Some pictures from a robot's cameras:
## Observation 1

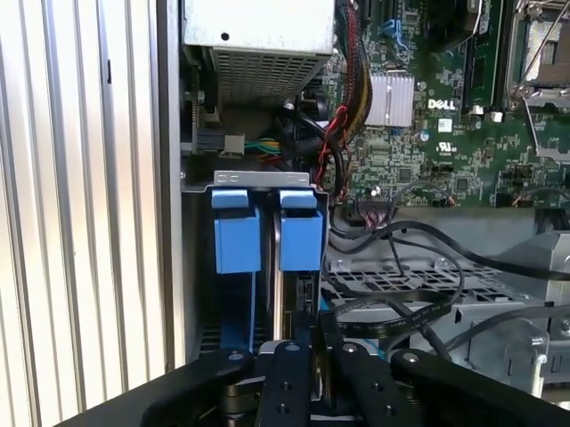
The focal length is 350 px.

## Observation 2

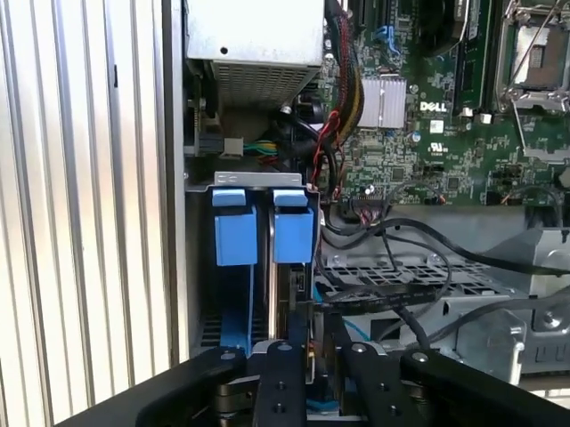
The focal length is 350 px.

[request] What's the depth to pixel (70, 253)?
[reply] 313 mm
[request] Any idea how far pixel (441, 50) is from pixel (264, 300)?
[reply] 233 mm
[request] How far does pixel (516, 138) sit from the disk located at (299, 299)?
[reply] 292 mm
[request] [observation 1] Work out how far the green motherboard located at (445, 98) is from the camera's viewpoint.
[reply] 311 mm
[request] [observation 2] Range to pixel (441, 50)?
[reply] 273 mm
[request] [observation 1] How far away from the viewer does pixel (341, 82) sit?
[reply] 293 mm
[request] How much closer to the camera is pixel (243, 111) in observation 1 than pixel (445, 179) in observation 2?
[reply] 59 mm
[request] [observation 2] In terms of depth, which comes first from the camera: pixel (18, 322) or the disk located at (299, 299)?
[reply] The disk located at (299, 299)
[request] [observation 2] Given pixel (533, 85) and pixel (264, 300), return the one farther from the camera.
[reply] Pixel (533, 85)
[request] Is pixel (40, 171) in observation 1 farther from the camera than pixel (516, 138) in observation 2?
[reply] No
